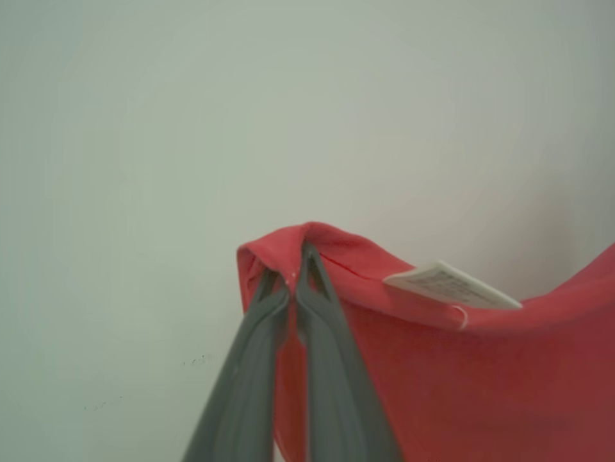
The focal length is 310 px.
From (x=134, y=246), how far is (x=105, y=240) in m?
0.02

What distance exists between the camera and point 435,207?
12.10 inches

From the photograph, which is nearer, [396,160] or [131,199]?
[131,199]

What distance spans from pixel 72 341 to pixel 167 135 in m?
0.16

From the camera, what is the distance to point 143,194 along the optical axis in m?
0.21

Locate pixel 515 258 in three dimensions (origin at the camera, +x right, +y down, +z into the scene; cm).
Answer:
(23.8, 3.2, 36.1)

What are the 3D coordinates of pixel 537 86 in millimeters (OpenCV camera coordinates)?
(263, -165, 364)

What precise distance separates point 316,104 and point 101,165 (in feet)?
0.54

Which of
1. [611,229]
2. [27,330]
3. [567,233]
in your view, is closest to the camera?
[27,330]

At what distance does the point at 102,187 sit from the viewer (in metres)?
0.20

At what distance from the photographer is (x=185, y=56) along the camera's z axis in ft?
0.69

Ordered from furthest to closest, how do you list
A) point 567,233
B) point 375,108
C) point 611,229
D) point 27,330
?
point 611,229, point 567,233, point 375,108, point 27,330

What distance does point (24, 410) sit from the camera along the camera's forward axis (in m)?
0.18

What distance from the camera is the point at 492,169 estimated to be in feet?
1.09

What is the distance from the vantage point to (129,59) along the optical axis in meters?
0.20

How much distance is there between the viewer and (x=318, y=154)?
0.836 ft

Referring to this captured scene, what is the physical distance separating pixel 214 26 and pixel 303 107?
3.32 inches

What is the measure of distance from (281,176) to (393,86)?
13.1 centimetres

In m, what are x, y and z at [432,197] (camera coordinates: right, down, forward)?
(0.120, -0.032, 0.304)

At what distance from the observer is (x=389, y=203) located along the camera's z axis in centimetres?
28.6

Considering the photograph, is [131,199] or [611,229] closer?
[131,199]

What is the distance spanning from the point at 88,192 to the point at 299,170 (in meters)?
0.15

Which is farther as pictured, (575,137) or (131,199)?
(575,137)
